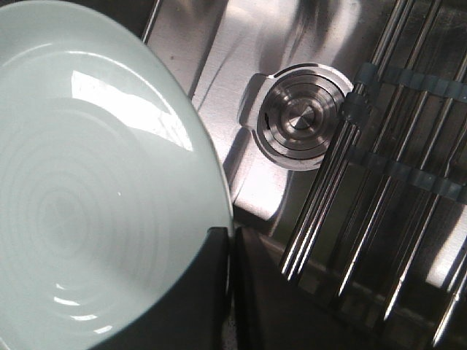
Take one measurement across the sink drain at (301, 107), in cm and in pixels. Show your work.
Physical span ≈ 13.6 cm
Opposite edges: (279, 164), (319, 64)
Span in pixels = √((319 - 279)² + (164 - 64)²) = 108 px
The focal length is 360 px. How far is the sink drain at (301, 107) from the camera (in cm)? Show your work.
Depth = focal length × physical span / span in pixels = 360 × 13.6 / 108 = 45.3 cm
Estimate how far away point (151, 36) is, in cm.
57.2
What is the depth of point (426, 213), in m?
0.342
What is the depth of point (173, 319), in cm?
6.7
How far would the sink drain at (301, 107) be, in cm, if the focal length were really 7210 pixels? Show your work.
Depth = focal length × physical span / span in pixels = 7210 × 13.6 / 108 = 907.9 cm
